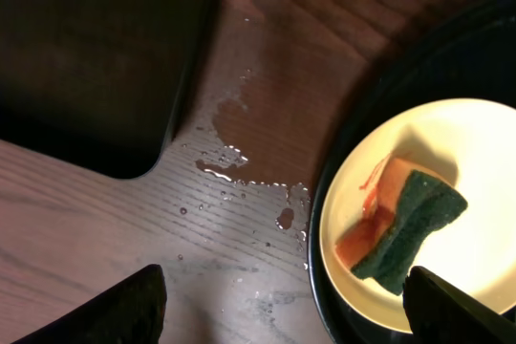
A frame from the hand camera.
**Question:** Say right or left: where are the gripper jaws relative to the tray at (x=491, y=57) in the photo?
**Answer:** left

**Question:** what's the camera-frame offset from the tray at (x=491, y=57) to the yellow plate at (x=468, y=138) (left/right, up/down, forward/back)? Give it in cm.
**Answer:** 0.9 centimeters to the left, 5.4 centimeters down, 1.3 centimeters forward

